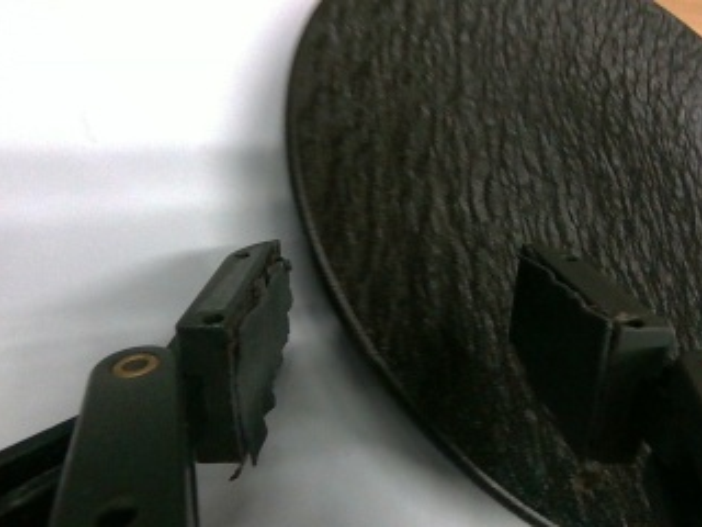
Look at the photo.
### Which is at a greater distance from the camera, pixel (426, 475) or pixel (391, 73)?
Pixel (391, 73)

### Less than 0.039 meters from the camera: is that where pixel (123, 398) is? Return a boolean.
False

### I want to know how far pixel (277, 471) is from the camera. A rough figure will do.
Roughly 0.10 meters

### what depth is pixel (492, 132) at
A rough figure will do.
Roughly 0.14 meters

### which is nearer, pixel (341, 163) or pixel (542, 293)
Pixel (542, 293)

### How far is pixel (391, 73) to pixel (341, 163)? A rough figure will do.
Roughly 0.04 meters

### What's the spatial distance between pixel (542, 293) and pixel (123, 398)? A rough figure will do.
Roughly 0.07 meters

